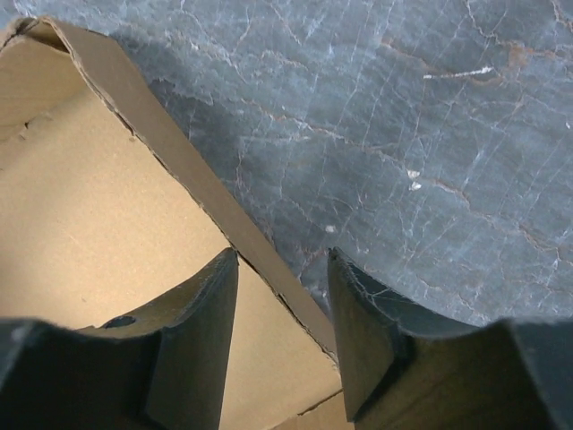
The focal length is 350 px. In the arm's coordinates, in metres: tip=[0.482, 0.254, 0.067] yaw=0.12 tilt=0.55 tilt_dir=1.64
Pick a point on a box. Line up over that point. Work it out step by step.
Box: at (116, 210)
Spot straight below the gripper: (279, 216)
Error right in the picture: about -0.090 m
Error up in the picture: about 0.005 m
Picture right, in the arm's axes = (cos(yaw), sin(yaw)) = (cos(0.12), sin(0.12)) = (0.993, 0.120)
Picture up, in the arm's axes = (-sin(yaw), cos(yaw)) = (-0.120, 0.993)
Move = error right * picture right + error up * picture up = -0.090 * (0.993, 0.120) + 0.005 * (-0.120, 0.993) = (-0.090, -0.006) m
Goal = tip + move = (0.482, 0.254) + (-0.090, -0.006) = (0.392, 0.248) m
Distance to move = sqrt((-0.090)^2 + (-0.006)^2) = 0.090 m
Lined up before the move (within 0.02 m)? 0.090 >= 0.02, so no
